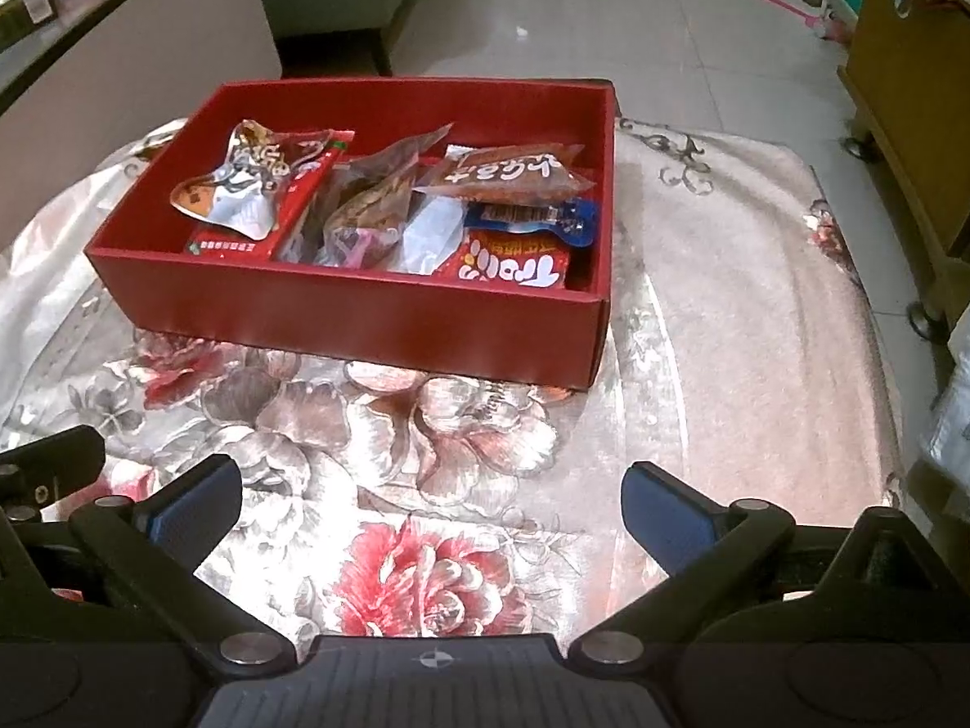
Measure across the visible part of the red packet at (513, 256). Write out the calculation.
Actual span ≈ 5.9 cm
Opposite edges: (456, 251), (568, 262)
Apparent span = sqrt((568 - 456)^2 + (262 - 251)^2) = 113 px
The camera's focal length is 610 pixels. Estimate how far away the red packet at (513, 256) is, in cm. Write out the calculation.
Distance = focal length * actual span / apparent span = 610 * 5.9 / 113 = 31.8 cm
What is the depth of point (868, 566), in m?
0.064
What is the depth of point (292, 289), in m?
0.281
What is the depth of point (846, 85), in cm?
72.3
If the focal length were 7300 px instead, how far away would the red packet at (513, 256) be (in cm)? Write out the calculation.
Distance = focal length * actual span / apparent span = 7300 * 5.9 / 113 = 381.2 cm
